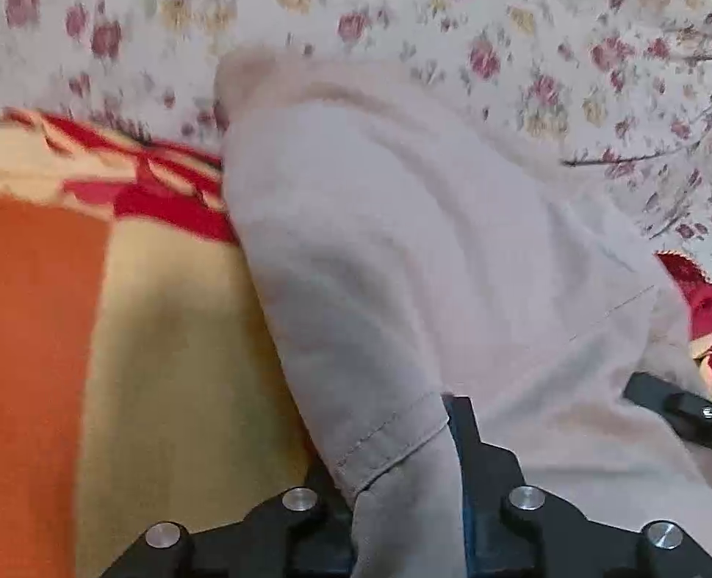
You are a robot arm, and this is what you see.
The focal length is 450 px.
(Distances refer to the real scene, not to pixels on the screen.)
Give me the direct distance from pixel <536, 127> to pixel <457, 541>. 315 mm
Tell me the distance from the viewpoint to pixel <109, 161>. 219 mm
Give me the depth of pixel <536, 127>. 313 mm
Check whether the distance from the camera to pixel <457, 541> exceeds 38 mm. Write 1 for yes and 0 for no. 1
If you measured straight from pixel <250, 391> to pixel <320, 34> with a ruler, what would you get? 206 mm
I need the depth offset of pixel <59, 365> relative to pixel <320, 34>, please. -108 mm
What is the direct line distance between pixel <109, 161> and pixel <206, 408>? 158 mm
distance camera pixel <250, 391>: 160 mm
